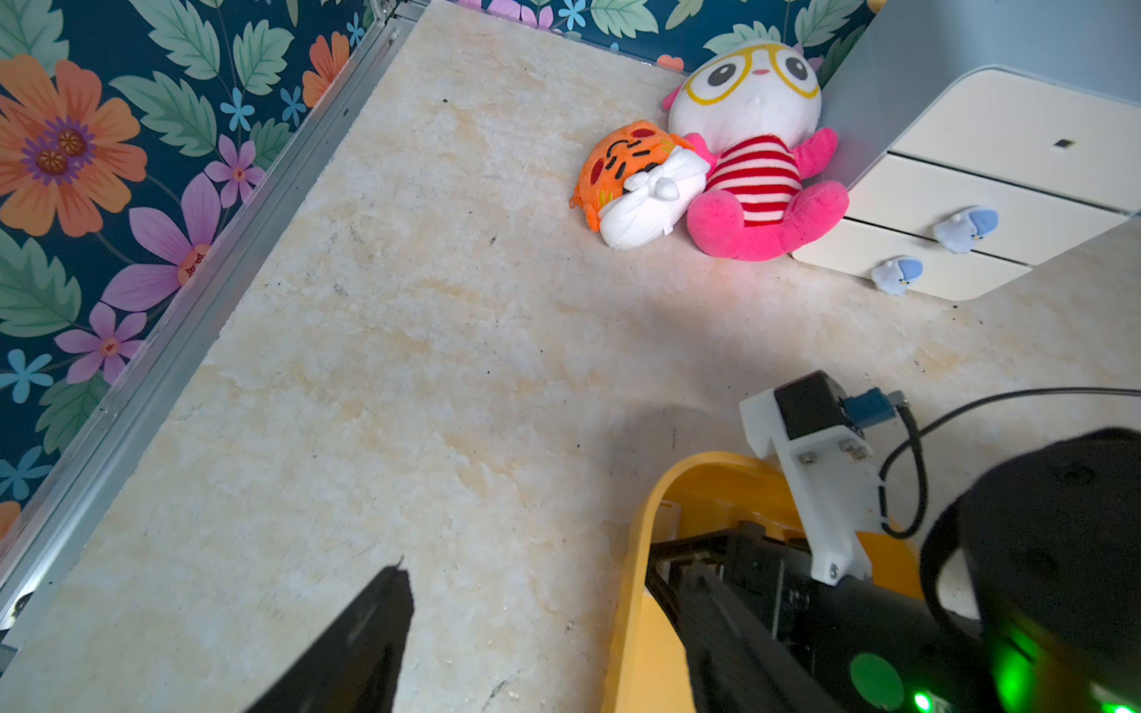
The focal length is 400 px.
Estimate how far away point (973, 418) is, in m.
0.331
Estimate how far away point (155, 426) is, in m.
0.287
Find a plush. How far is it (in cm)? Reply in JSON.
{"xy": [743, 110], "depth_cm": 32.8}
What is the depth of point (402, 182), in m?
0.367
